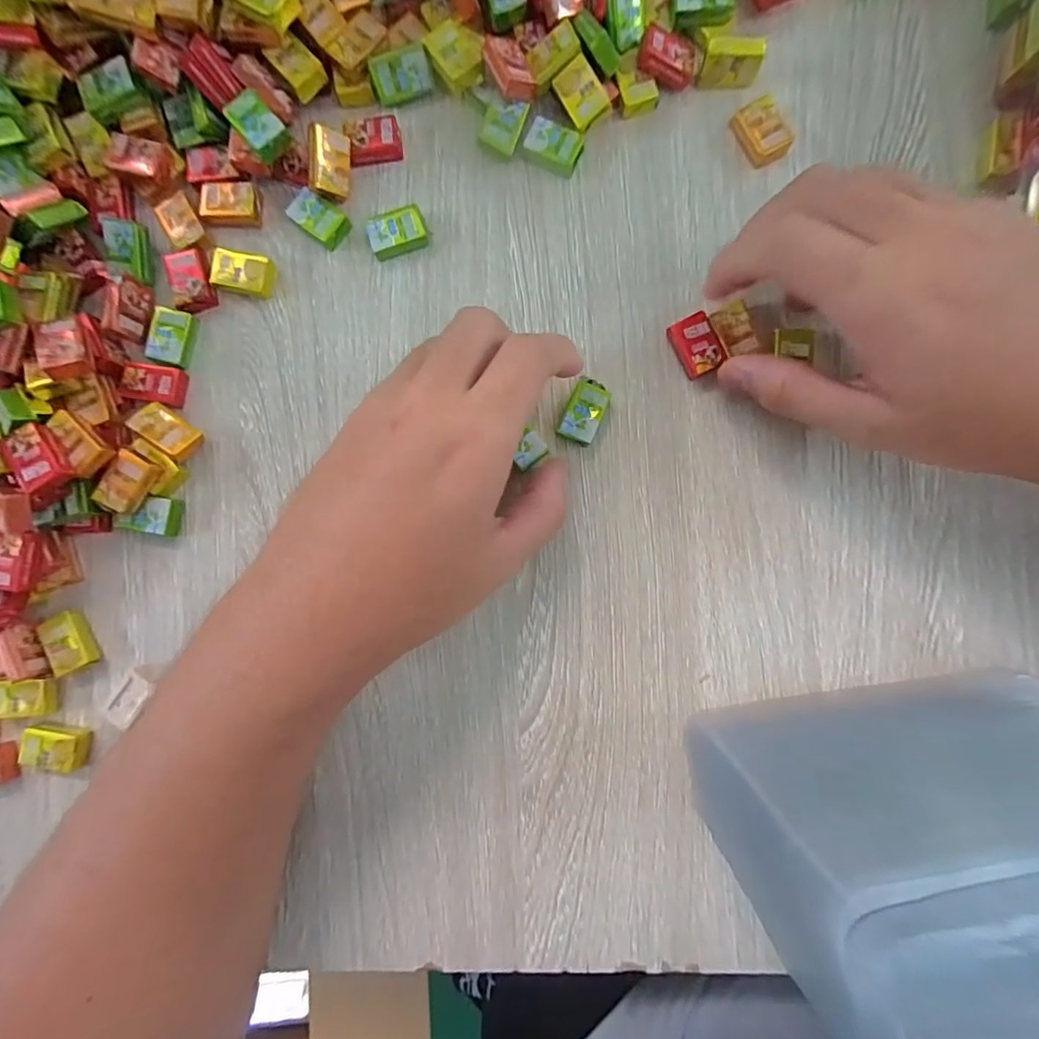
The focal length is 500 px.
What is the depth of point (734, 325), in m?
0.22
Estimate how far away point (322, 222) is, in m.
0.23
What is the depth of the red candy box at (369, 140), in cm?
23.5
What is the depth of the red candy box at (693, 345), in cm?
22.4
